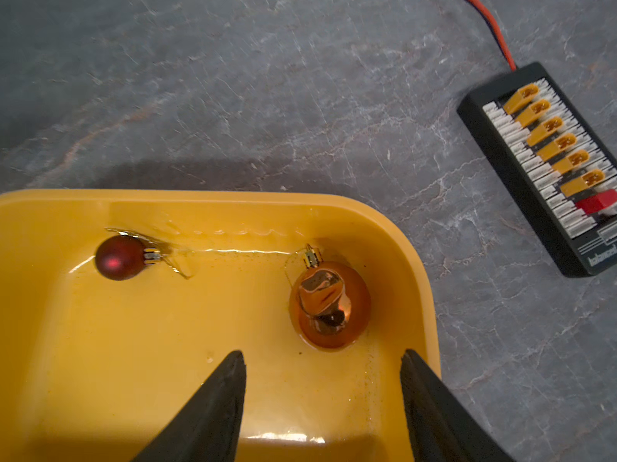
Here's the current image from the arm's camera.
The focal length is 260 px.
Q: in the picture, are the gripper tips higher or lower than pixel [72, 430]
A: higher
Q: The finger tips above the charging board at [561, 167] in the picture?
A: no
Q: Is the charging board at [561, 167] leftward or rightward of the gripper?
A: right
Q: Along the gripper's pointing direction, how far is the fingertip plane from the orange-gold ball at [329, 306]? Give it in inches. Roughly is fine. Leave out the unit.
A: 2
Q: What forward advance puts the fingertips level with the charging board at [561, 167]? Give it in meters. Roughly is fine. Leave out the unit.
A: 0.12
